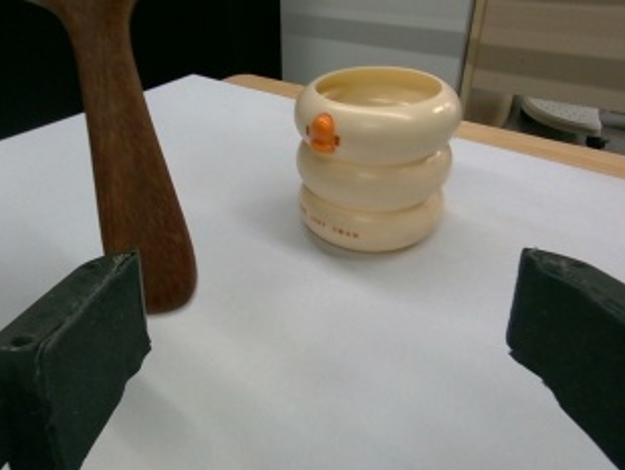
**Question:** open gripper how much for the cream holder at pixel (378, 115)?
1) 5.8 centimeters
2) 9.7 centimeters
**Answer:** 2

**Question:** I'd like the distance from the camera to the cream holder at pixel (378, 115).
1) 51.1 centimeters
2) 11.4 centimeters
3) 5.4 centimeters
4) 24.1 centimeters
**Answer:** 4

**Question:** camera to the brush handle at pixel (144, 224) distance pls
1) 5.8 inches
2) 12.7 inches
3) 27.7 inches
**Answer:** 1

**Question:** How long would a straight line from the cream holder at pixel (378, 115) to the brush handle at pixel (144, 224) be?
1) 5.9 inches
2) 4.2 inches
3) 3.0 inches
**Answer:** 1

